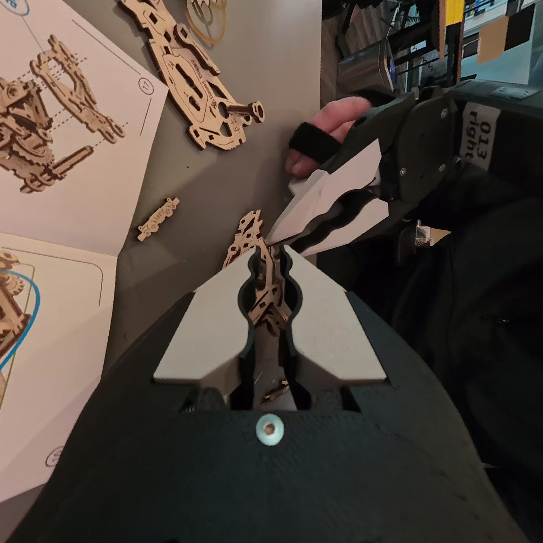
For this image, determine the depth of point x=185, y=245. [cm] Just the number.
14.0
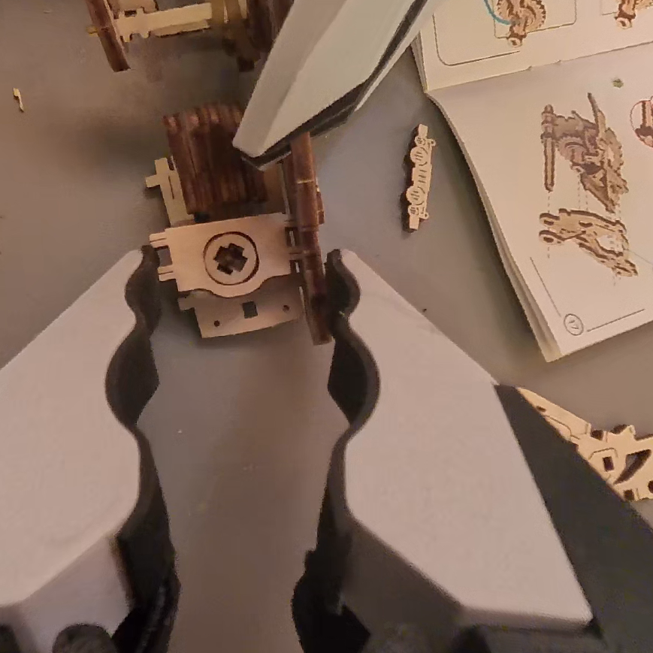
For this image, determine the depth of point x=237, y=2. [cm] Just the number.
12.2
